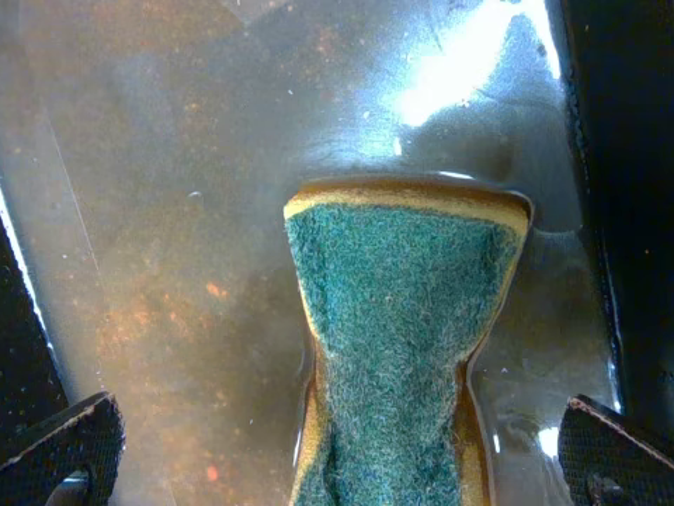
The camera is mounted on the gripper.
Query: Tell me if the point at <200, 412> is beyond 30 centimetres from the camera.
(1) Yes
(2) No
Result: (2) No
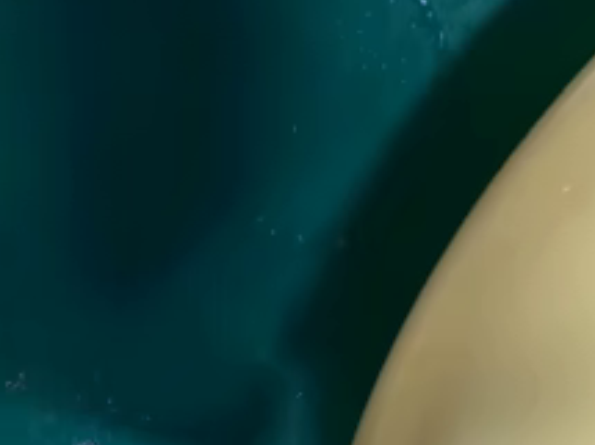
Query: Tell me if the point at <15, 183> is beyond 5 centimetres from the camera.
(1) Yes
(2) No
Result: (1) Yes
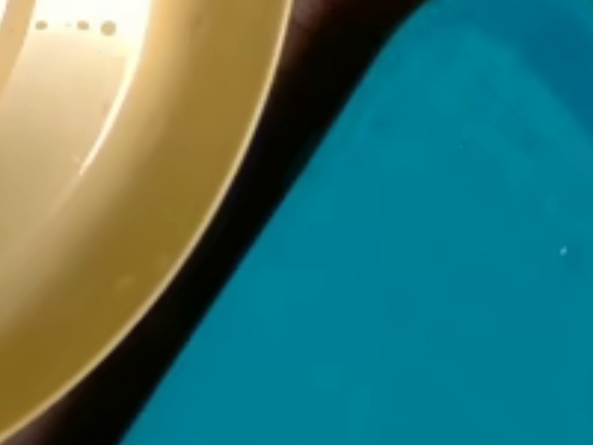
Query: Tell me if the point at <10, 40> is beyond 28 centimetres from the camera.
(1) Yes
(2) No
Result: (2) No
